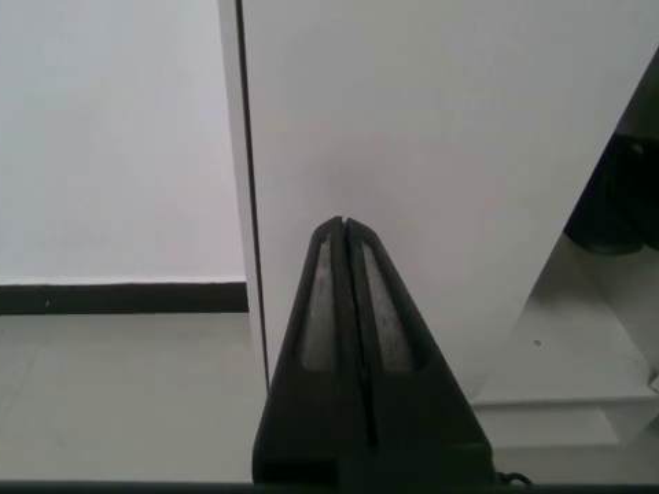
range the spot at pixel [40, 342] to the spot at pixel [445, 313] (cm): 65.1
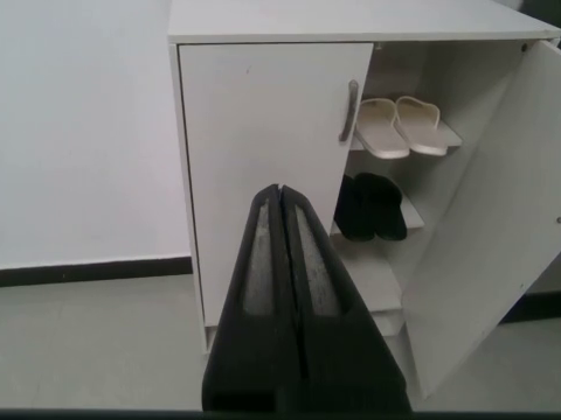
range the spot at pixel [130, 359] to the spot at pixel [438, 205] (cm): 78.6
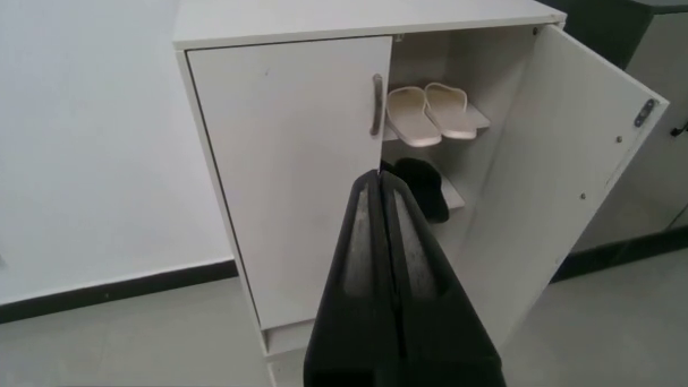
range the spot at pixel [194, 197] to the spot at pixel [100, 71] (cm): 31.4
